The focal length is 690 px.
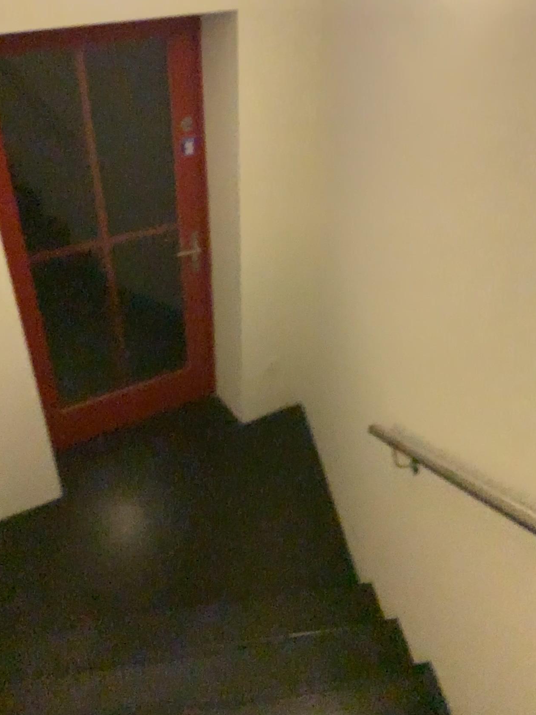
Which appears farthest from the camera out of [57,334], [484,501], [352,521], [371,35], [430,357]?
[57,334]

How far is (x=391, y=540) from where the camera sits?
8.50 feet

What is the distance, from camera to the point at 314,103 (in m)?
2.96

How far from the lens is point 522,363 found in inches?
57.7

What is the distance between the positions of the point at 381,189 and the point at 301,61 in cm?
89

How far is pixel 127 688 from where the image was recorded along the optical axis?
225 cm

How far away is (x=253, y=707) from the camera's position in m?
2.12

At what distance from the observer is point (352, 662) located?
231 centimetres

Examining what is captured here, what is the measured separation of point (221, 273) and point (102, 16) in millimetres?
1348

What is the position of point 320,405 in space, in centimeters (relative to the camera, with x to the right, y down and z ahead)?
(27, 24, 351)

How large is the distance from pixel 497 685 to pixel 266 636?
973 millimetres

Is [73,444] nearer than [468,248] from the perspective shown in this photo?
No

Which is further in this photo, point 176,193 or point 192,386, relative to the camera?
point 192,386

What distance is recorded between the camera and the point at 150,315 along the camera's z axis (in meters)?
4.54

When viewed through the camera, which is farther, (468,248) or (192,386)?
(192,386)

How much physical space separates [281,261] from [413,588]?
172 centimetres

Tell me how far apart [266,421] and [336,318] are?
104 centimetres

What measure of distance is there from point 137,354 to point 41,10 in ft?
7.79

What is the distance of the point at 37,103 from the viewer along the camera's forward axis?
3.31 m

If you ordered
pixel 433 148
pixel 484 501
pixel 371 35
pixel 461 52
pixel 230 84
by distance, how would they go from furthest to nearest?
pixel 230 84 → pixel 371 35 → pixel 433 148 → pixel 484 501 → pixel 461 52

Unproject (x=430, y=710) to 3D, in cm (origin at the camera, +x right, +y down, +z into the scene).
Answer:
(48, 104, 203)

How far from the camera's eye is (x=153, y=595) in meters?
2.85

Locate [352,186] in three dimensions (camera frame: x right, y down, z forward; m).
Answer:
(0.32, -0.65, 2.64)
